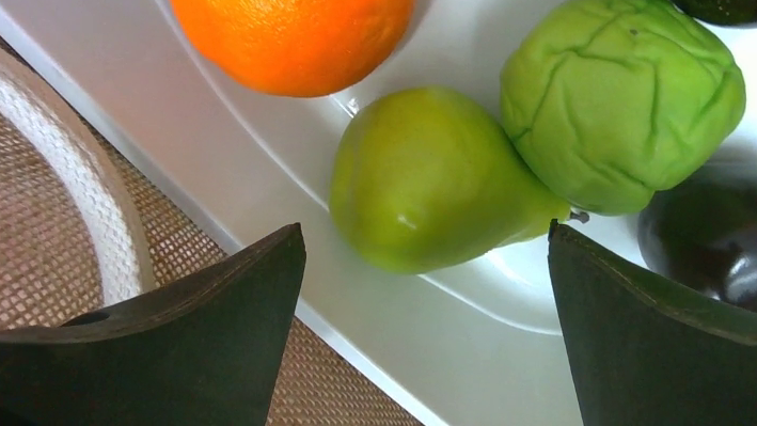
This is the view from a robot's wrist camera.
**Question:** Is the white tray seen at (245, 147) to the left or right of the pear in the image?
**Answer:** Left.

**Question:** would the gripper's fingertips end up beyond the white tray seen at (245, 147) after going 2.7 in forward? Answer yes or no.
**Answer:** Yes.

